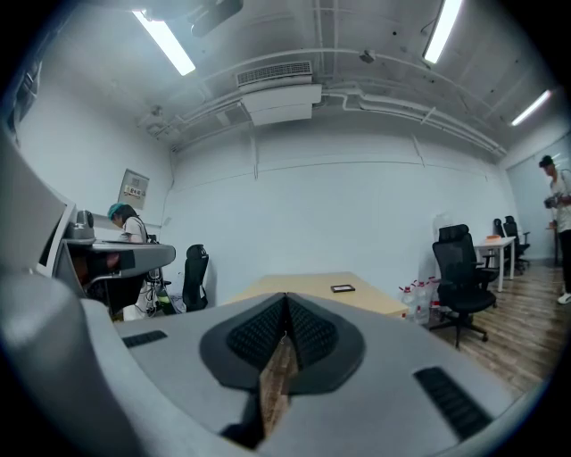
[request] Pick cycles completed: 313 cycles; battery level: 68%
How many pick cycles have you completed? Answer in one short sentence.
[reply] I have completed 313 pick cycles.
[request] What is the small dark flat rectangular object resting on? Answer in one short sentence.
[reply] It is resting on the light wooden table.
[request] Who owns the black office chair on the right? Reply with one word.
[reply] Unknown
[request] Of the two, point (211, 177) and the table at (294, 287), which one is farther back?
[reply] point (211, 177)
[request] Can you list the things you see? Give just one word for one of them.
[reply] Chair
